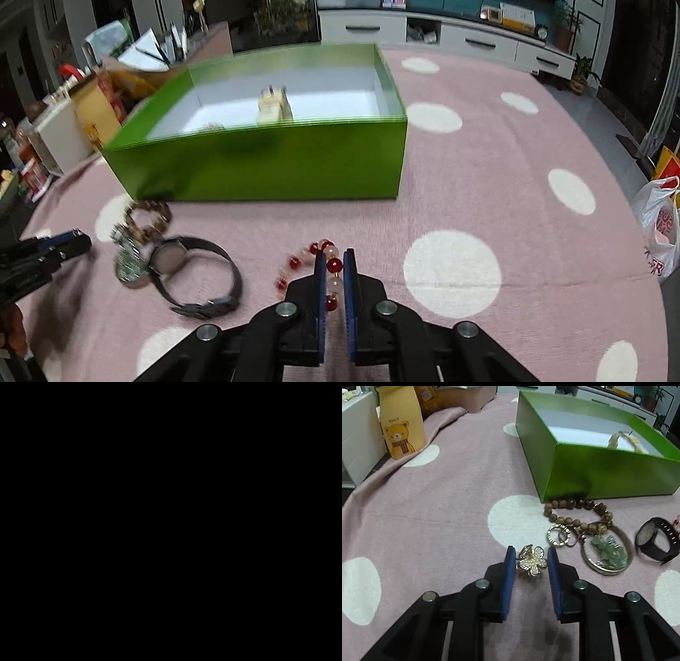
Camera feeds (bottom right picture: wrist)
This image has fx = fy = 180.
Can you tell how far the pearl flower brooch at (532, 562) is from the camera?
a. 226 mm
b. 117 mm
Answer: b.
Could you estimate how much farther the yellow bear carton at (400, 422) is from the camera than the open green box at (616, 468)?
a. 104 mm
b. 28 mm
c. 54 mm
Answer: b.
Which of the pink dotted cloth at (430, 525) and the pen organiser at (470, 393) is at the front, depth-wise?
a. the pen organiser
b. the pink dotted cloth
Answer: b.
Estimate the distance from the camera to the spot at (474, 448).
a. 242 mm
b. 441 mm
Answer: a.
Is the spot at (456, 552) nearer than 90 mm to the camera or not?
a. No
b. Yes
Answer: a.
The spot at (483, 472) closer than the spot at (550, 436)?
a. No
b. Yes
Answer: a.
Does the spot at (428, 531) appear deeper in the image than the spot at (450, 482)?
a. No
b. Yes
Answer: a.
